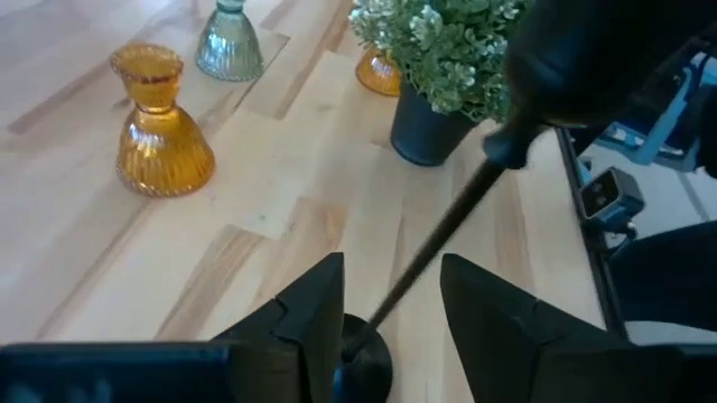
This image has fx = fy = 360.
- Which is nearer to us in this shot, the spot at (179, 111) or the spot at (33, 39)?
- The spot at (179, 111)
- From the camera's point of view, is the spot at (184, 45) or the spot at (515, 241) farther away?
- The spot at (184, 45)
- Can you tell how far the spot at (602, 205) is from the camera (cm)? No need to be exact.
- 35 cm
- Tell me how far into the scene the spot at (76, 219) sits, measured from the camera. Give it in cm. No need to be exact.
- 24 cm
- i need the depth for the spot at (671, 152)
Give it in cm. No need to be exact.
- 133 cm
